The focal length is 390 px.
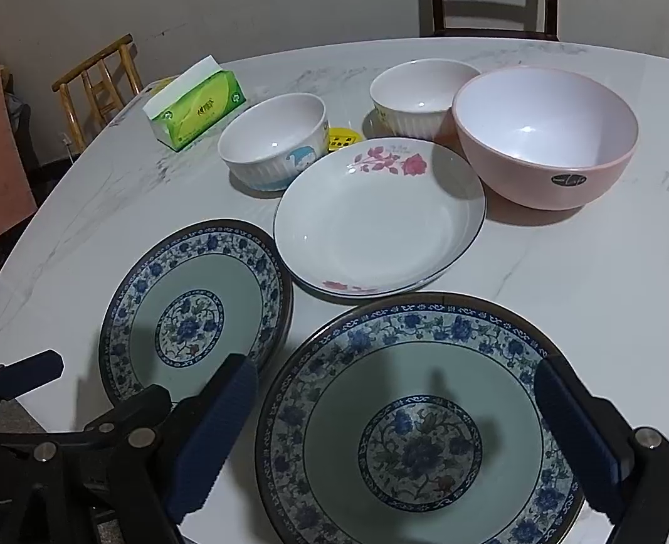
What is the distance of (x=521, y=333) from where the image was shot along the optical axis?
0.216m

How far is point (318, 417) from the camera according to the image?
0.236m

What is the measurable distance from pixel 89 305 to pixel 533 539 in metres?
0.458

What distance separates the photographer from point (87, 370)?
0.325 m

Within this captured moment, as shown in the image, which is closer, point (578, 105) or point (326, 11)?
point (578, 105)

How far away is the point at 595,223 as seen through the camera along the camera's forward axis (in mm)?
264

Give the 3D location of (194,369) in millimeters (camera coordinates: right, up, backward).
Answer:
(-113, -77, -286)

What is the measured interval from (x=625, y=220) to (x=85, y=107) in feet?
6.842

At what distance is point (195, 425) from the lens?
0.077 m

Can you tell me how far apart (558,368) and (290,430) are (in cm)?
18.4

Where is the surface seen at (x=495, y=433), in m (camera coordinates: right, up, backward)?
(0.091, -0.098, -0.199)

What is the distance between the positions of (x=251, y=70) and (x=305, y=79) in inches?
6.27

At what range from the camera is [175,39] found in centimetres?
120.7

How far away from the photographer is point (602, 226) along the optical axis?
10.23 inches

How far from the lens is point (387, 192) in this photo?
13.40 inches

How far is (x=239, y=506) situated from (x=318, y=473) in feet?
0.217

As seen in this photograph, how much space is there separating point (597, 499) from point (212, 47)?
1.541 meters

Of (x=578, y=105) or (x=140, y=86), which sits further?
(x=140, y=86)

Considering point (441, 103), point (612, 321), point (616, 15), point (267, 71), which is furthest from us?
point (616, 15)

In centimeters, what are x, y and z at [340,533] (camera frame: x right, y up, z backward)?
(-0.3, -15.2, -18.8)

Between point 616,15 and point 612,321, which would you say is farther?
point 616,15

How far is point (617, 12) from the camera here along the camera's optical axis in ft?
2.350

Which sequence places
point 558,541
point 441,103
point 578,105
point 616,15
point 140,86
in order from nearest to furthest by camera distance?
1. point 558,541
2. point 578,105
3. point 441,103
4. point 616,15
5. point 140,86
